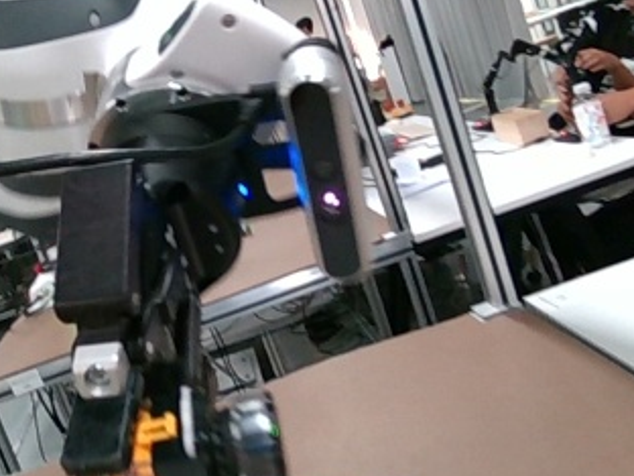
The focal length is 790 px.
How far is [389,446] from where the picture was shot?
1.062 metres

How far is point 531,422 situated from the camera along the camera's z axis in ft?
3.359

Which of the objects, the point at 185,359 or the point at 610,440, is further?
the point at 610,440

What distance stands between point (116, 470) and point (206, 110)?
0.168 meters

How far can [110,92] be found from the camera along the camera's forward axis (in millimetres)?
396

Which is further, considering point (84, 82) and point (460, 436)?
point (460, 436)

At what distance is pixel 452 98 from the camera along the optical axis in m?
1.334

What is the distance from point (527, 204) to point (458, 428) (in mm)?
1292

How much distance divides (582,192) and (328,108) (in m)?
2.056

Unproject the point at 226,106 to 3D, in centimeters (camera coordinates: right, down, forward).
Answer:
(-4.3, -6.2, 36.6)

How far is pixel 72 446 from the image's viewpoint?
295 mm

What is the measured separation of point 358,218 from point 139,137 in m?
0.111

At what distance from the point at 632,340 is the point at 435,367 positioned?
0.900 feet

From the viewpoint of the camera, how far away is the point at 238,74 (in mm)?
368

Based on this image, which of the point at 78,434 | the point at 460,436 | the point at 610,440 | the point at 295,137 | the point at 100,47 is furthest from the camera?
the point at 460,436

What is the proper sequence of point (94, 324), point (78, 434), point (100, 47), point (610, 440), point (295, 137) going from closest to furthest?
point (78, 434) < point (94, 324) < point (295, 137) < point (100, 47) < point (610, 440)

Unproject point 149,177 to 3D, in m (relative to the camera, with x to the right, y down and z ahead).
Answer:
(-0.077, -0.027, 0.354)

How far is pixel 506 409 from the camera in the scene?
106.8cm

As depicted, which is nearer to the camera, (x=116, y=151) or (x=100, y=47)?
(x=116, y=151)

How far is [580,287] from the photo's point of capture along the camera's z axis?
138.6 centimetres

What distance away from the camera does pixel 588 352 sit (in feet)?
3.799

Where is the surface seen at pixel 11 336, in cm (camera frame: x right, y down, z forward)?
(-92.9, 30.2, 230.0)
